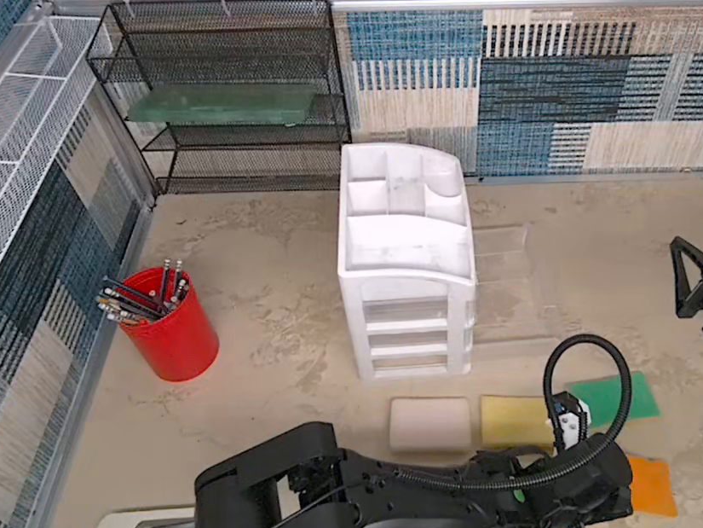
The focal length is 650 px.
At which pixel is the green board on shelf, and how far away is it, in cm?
(290, 107), 95.1 cm
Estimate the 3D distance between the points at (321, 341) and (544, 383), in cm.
40.4
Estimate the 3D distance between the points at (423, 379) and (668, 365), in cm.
37.7
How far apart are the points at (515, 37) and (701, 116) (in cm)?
39.3
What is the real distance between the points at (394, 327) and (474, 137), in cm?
47.8
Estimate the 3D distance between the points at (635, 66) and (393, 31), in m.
0.41
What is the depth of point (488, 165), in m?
1.26
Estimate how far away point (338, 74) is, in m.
1.05
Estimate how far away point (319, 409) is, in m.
0.95
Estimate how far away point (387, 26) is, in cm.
102.5
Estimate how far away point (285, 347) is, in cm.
101.3
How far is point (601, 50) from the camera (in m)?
1.07
